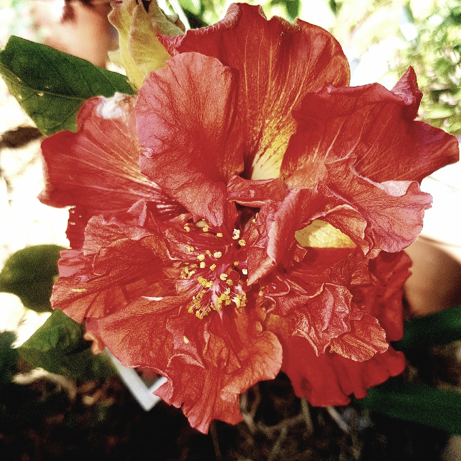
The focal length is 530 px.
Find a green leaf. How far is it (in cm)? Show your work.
Pixel: (65, 350)
Edge pixels: (33, 334), (114, 373)
Size in pixels = sqrt((114 - 33)^2 + (373 - 334)^2) = 90 px
Physical size ≈ 3.8 cm
Distance from the camera = focal length * physical size / size in pixels = 530 * 3.8 / 90 = 22.4 cm
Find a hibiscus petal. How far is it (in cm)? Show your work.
Pixel: (272, 84)
Edge pixels: (244, 4), (277, 175)
Size in pixels = sqrt((277 - 244)^2 + (175 - 4)^2) = 174 px
Physical size ≈ 5.2 cm
Distance from the camera = focal length * physical size / size in pixels = 530 * 5.2 / 174 = 15.8 cm
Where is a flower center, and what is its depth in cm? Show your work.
Pixel: (214, 271)
Edge pixels: (201, 318), (220, 231)
Size in pixels = sqrt((220 - 201)^2 + (318 - 231)^2) = 89 px
Physical size ≈ 3.0 cm
Distance from the camera = focal length * physical size / size in pixels = 530 * 3.0 / 89 = 17.9 cm
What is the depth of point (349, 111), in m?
0.15
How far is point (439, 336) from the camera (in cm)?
21.5
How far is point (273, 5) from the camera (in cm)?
29.9
